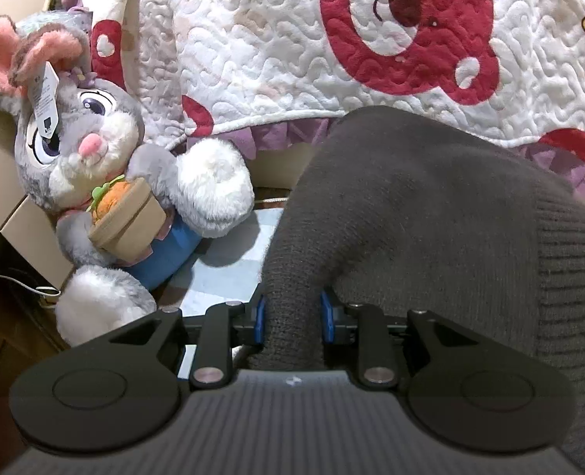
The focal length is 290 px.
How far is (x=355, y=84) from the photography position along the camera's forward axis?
314 mm

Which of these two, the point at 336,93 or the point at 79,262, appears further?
the point at 336,93

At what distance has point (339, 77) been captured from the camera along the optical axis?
315 mm

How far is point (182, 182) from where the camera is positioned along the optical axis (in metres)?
0.309

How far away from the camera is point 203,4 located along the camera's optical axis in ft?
0.850

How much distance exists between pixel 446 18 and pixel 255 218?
395mm

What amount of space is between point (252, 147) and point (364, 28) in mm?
210

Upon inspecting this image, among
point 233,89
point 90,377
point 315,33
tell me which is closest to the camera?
point 90,377

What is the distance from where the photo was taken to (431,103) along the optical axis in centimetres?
29.0

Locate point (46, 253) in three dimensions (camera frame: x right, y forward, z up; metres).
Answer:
(-0.395, 0.341, -0.031)

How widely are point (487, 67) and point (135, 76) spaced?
0.509 metres

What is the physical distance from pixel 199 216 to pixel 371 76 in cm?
26.5

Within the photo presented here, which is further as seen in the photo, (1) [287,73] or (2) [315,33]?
(1) [287,73]

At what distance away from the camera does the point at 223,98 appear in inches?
12.75

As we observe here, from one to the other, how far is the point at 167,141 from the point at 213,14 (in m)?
0.253

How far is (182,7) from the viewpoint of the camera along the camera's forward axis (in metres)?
0.253

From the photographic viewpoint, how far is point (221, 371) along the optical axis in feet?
0.209

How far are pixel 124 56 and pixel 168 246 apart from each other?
31.7 cm

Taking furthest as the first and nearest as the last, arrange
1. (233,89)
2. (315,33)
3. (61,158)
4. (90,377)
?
1. (233,89)
2. (315,33)
3. (61,158)
4. (90,377)

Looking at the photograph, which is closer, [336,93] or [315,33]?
[315,33]

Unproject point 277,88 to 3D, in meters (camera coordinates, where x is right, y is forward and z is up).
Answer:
(-0.019, 0.347, 0.196)

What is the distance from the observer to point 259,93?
0.347 metres

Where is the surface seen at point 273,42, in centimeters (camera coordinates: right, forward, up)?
(-2.4, 30.2, 24.3)
